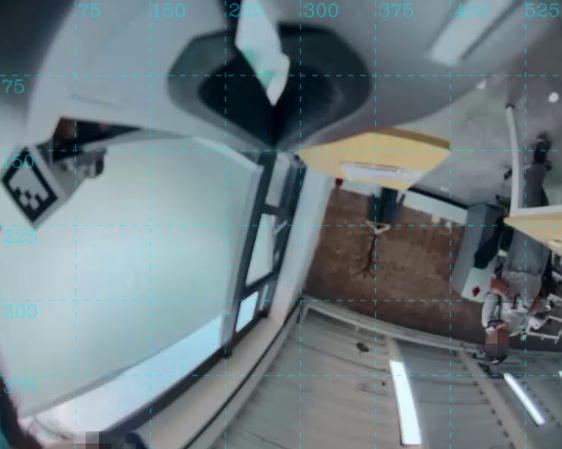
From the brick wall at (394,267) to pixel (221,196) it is 3.1 m.
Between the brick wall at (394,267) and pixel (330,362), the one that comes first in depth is pixel (330,362).
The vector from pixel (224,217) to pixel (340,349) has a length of 2.7 m.
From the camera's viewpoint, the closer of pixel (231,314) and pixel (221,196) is pixel (221,196).
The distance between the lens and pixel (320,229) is 3.2 m.
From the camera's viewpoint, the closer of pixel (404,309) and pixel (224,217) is pixel (224,217).
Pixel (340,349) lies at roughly 2.2 m from the camera.
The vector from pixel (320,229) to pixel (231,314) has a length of 2.3 m.
